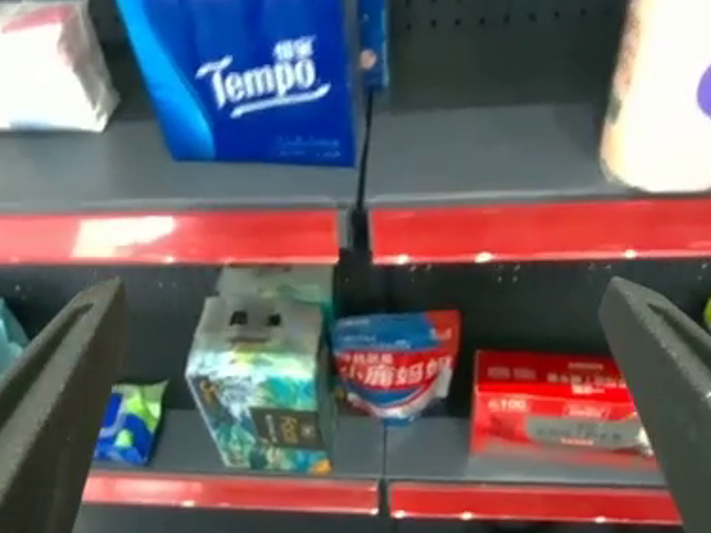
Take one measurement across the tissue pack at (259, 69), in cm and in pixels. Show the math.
True span: about 16.1 cm
Edge pixels: (140, 69), (354, 69)
Apparent span = 354 - 140 = 214 px
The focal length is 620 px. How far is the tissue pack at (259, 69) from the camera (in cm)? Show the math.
Depth = focal length * true span / apparent span = 620 * 16.1 / 214 = 46.6 cm
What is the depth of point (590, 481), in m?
0.71
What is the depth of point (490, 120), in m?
0.51
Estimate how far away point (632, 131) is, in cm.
40.5
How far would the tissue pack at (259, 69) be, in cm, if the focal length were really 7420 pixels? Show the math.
Depth = focal length * true span / apparent span = 7420 * 16.1 / 214 = 558.2 cm
